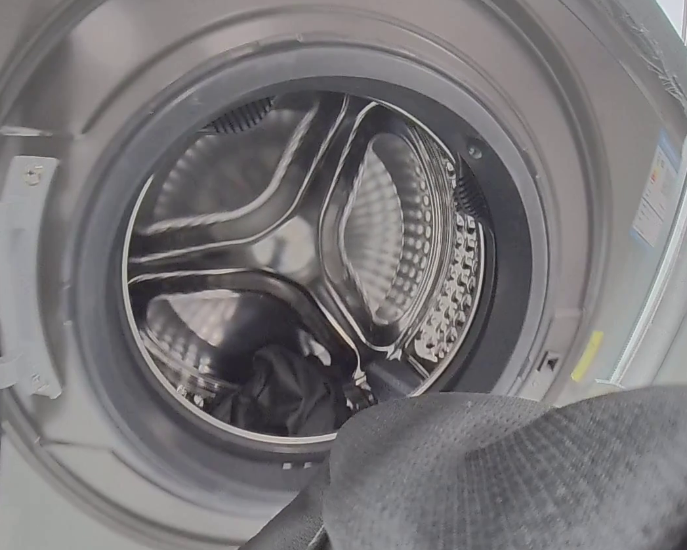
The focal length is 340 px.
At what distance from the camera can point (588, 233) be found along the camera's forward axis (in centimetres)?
24.3

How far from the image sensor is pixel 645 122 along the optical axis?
225 mm

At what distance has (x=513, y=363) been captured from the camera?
0.26 meters

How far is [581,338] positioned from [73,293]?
1.258 ft

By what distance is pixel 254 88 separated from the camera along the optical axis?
0.507 ft

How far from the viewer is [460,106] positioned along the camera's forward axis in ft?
0.60

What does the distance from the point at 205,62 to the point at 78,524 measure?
12.04 inches

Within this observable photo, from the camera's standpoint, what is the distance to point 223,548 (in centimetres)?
21.7

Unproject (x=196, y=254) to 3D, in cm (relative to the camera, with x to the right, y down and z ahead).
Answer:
(-19.4, -3.1, 44.1)

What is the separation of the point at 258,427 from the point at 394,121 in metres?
0.45

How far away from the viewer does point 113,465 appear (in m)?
0.18

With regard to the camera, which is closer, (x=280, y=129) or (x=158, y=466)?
(x=158, y=466)

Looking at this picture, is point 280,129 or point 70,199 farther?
point 280,129

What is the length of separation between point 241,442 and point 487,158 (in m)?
0.29

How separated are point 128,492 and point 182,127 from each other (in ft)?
0.76

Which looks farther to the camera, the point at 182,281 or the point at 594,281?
the point at 182,281

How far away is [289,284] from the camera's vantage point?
476 millimetres

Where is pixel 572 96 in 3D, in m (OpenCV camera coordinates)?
(0.156, -0.133, 0.203)

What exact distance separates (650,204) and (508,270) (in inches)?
6.84

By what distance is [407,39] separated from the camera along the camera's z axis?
6.71 inches

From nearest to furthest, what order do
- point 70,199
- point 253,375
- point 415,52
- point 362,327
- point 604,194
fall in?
point 70,199, point 415,52, point 604,194, point 253,375, point 362,327

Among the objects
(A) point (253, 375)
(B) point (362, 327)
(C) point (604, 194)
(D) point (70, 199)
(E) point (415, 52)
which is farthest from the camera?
(B) point (362, 327)

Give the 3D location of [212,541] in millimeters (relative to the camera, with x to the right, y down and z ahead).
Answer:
(-111, 209, 213)
